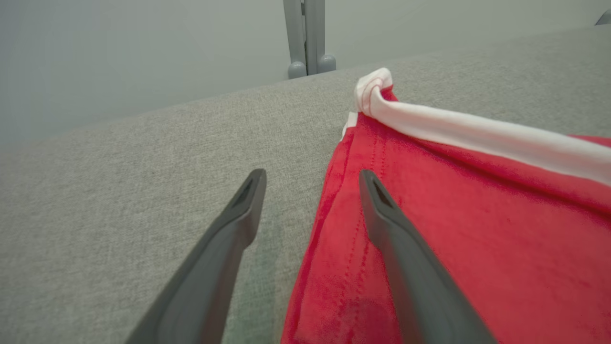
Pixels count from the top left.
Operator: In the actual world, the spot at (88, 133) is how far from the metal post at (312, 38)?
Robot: Roughly 406 millimetres.
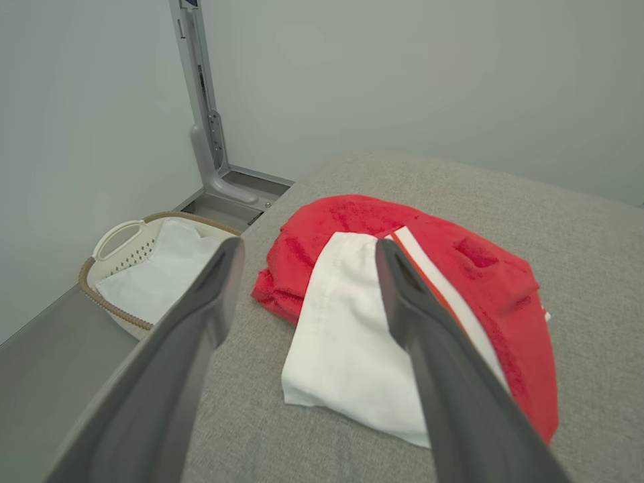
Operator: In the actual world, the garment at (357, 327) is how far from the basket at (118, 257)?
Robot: Roughly 581 millimetres.
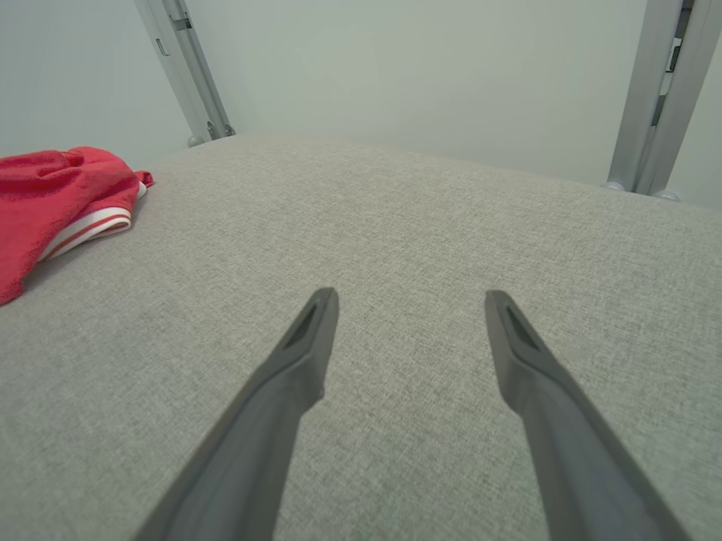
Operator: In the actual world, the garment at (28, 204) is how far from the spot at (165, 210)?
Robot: Roughly 88 millimetres.
